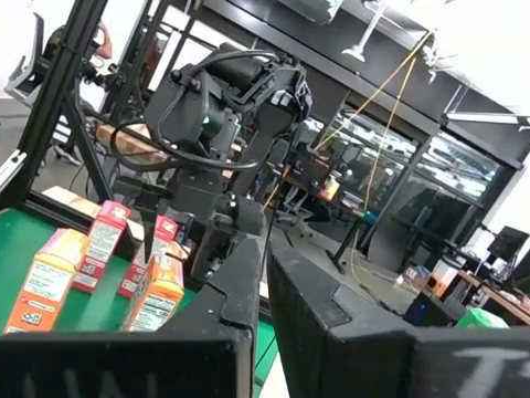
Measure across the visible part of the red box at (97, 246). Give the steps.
Real size: about 13.7 cm
Opposite edges: (77, 288), (119, 203)
Size in pixels = sqrt((119 - 77)^2 + (288 - 203)^2) = 95 px
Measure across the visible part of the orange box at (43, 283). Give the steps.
Real size: about 4.1 cm
Opposite edges: (27, 276), (66, 293)
Size in pixels = sqrt((66 - 27)^2 + (293 - 276)^2) = 43 px
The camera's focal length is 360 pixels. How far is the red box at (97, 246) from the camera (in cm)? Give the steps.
Distance from the camera = focal length * real size / size in pixels = 360 * 13.7 / 95 = 51.9 cm
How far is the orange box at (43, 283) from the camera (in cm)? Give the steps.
Distance from the camera = focal length * real size / size in pixels = 360 * 4.1 / 43 = 34.3 cm
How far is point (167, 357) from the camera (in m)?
0.03
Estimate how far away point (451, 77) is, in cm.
417.7
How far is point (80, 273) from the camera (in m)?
0.51
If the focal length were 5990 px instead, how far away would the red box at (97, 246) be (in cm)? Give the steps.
Distance from the camera = focal length * real size / size in pixels = 5990 * 13.7 / 95 = 863.8 cm
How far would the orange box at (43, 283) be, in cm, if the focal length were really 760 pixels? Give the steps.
Distance from the camera = focal length * real size / size in pixels = 760 * 4.1 / 43 = 72.5 cm
